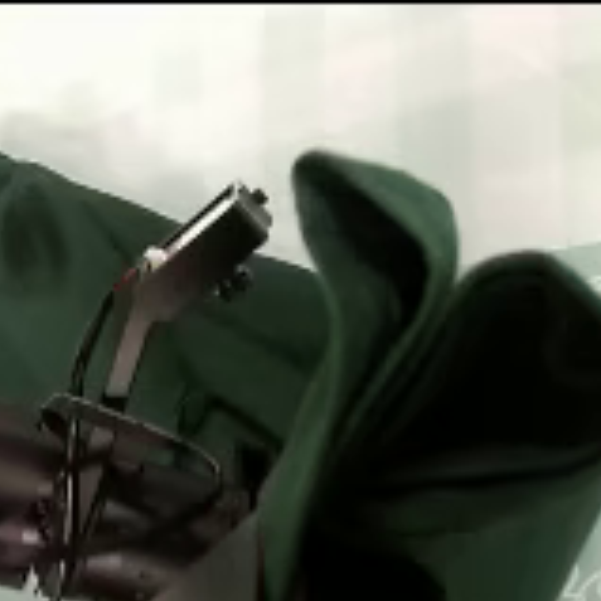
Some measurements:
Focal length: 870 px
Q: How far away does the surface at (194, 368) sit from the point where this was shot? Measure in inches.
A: I'd say 17.5 inches.
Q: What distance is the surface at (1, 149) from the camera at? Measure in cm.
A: 59.3 centimeters.
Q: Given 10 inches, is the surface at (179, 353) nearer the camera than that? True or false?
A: False.
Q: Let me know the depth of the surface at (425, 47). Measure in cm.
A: It's about 44.1 centimeters away.
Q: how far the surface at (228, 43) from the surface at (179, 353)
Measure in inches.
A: Best guess: 7.1 inches.
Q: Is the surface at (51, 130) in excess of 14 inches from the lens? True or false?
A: True.
